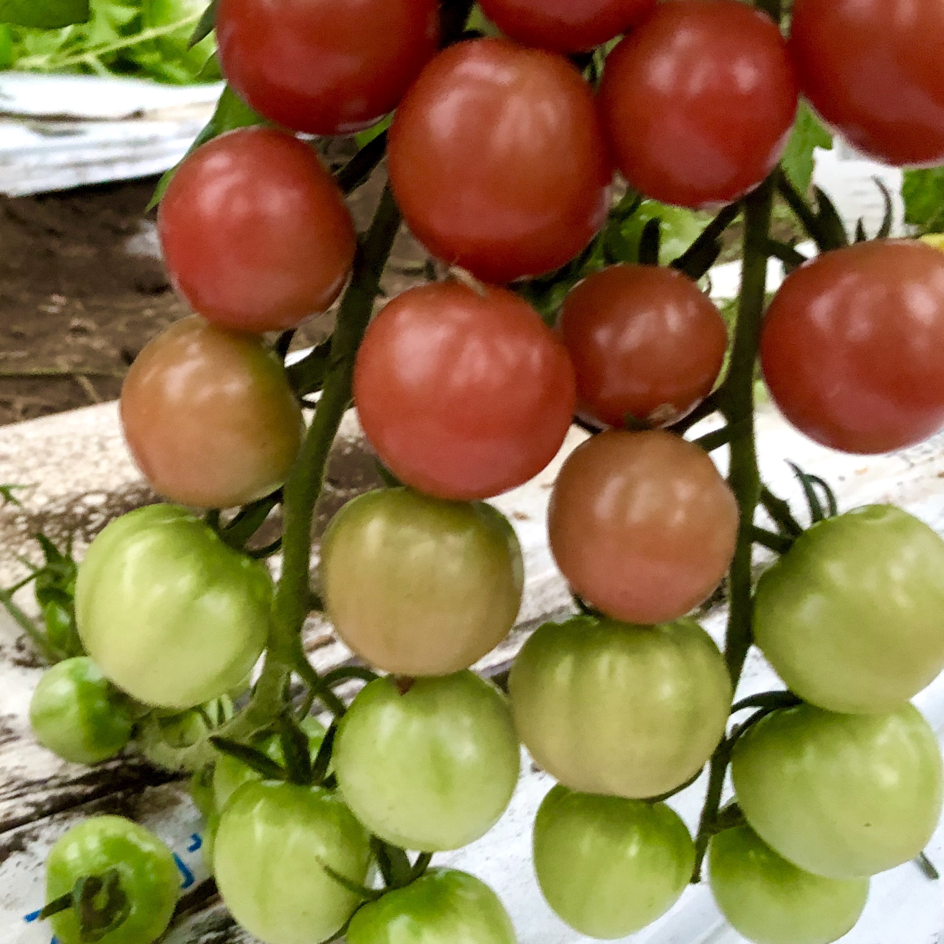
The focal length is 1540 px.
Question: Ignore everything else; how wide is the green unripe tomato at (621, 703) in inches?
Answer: About 1.2 in.

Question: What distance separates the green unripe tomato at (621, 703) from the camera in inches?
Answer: About 8.3 in.

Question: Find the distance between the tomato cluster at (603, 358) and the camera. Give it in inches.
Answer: About 7.9 in.

